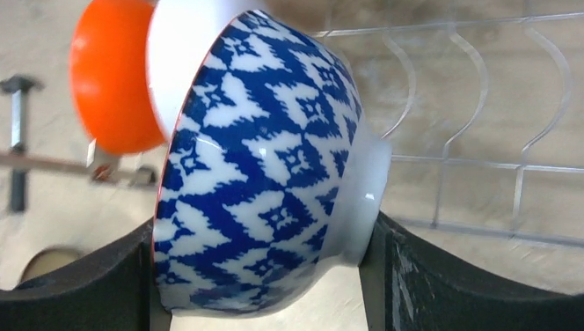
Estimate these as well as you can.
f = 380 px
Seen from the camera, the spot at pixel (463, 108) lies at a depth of 26.5 cm.
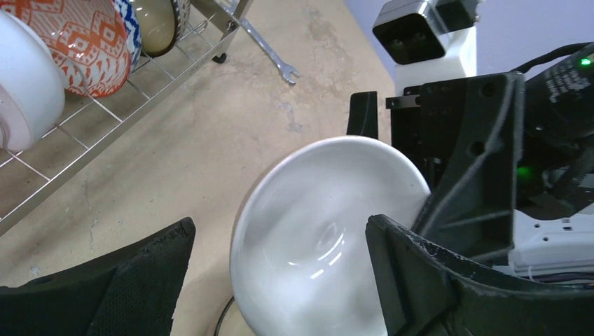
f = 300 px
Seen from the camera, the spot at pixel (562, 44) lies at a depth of 51.1 cm.
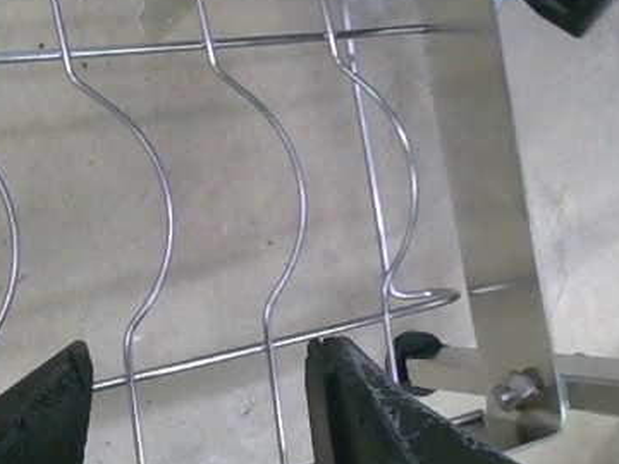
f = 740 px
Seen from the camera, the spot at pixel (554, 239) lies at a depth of 31.7 cm.
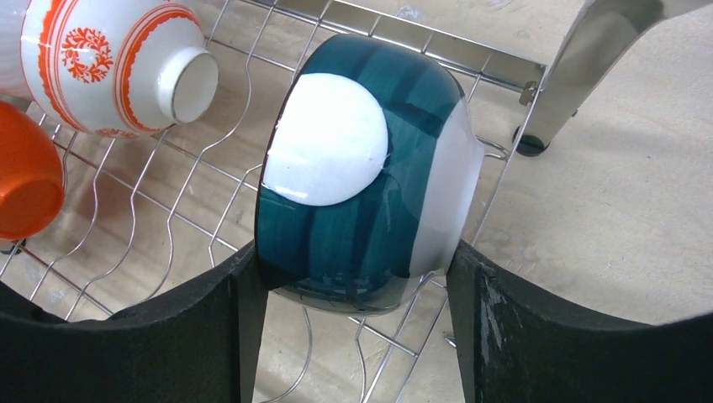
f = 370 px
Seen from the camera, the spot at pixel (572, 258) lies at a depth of 23.0 cm.
